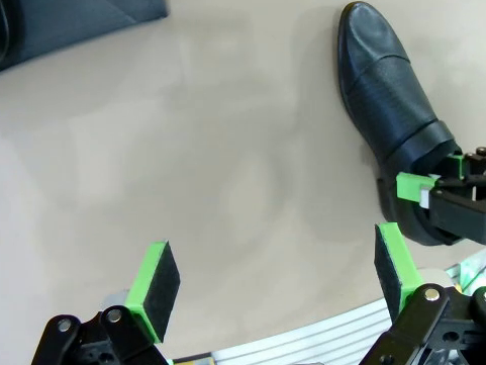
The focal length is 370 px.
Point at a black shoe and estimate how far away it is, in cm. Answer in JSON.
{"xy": [387, 106], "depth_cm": 34.4}
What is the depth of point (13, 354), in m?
0.363
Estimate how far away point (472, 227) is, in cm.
23.8
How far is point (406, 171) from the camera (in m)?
0.334
